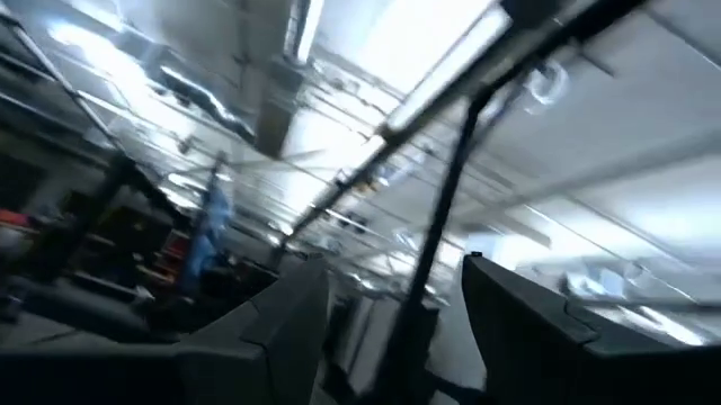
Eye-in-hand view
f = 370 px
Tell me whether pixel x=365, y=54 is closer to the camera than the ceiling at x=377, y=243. yes
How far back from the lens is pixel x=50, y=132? About 345.1cm from the camera.
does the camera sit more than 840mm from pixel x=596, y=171 yes
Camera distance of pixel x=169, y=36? Looks like 208.5cm.
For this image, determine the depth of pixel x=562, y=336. I'd estimate 6.1cm.
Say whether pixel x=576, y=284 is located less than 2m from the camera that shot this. no
